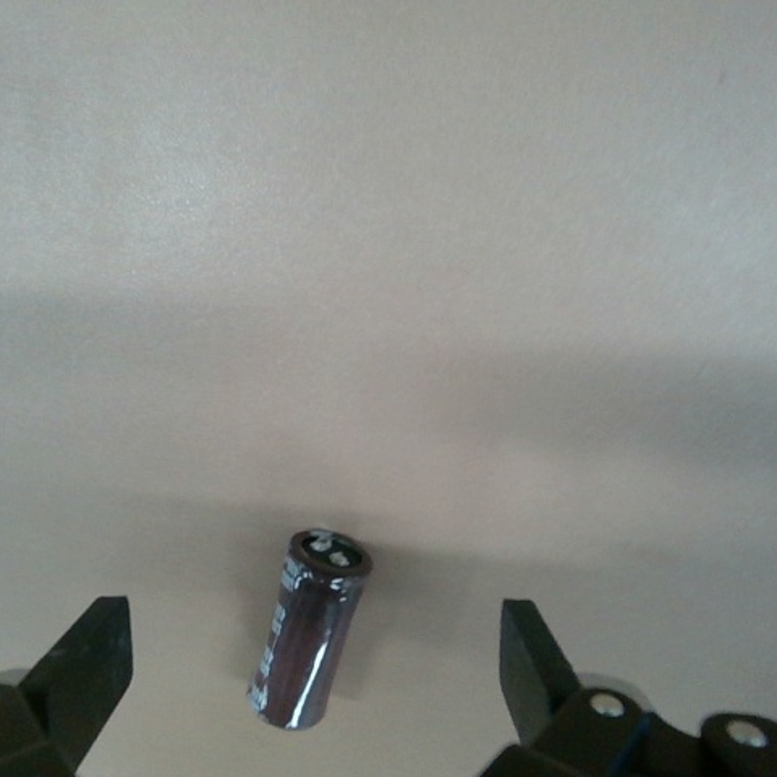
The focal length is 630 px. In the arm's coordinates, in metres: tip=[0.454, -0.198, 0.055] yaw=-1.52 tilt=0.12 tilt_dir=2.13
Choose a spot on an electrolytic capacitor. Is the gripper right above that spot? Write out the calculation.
Electrolytic capacitor: pixel (306, 630)
Where the gripper would land: (334, 572)
Gap right in the image: about -0.010 m
Gap up in the image: about -0.019 m
Image right, in the arm's axes = (cos(yaw), sin(yaw)) = (cos(-1.52), sin(-1.52)) = (0.051, -0.999)
Image up, in the arm's axes = (-sin(yaw), cos(yaw)) = (0.999, 0.051)
Move = gap right * image right + gap up * image up = -0.010 * (0.051, -0.999) + (-0.019) * (0.999, 0.051) = (-0.019, 0.009) m
Target = tip + move = (0.454, -0.198) + (-0.019, 0.009) = (0.435, -0.189) m
Distance to move = sqrt((-0.019)^2 + 0.009^2) = 0.021 m
Lined up (within 0.02 m)? 0.021 >= 0.02, so no
